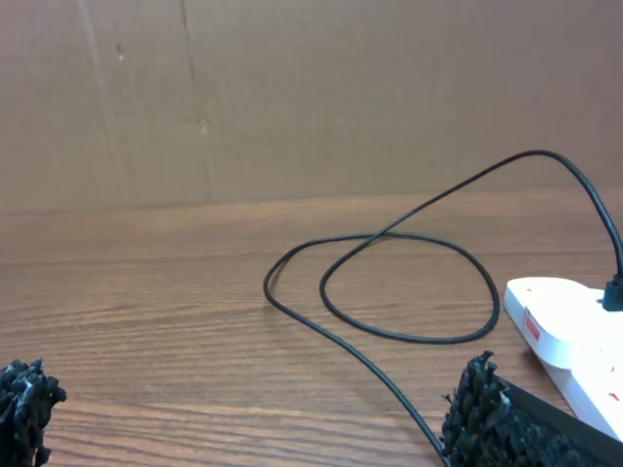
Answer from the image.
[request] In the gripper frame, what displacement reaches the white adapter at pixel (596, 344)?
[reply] right by 8.5 inches, down by 4.1 inches, forward by 5.5 inches
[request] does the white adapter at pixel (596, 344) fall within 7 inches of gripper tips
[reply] no
